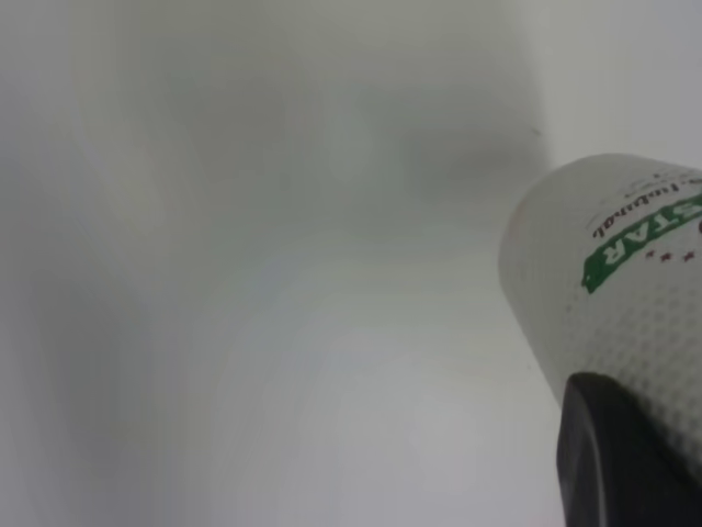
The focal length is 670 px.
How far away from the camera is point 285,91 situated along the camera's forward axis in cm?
24.9

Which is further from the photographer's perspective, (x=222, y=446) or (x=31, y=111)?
(x=222, y=446)

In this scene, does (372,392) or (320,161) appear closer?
(320,161)

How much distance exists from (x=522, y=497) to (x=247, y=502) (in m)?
0.120

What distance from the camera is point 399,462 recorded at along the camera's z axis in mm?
287

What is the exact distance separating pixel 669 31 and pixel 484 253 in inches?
4.37

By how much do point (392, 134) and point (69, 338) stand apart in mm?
145

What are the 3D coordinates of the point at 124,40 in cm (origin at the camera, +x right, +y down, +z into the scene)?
(-8.2, -8.1, 23.8)

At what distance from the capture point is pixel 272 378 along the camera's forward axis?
0.271 m

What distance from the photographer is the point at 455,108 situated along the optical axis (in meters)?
0.259

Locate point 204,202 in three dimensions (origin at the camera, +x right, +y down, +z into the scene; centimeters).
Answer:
(-5.8, -2.6, 25.3)

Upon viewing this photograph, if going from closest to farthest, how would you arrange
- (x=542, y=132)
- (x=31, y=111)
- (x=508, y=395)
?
(x=31, y=111), (x=542, y=132), (x=508, y=395)

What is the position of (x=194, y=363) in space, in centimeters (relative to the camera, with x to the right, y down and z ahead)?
(-6.5, 3.6, 26.5)

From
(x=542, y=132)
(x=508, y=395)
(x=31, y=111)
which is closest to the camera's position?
(x=31, y=111)

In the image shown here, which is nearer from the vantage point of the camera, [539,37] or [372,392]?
[539,37]

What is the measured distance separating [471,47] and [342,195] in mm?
74

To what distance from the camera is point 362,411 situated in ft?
0.917

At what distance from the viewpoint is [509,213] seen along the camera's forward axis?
0.270 meters

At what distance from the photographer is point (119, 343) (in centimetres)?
26.0

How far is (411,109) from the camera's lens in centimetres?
25.7

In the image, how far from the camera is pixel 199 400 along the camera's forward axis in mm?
269

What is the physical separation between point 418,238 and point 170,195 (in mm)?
96

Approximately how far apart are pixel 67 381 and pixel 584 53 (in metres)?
0.235
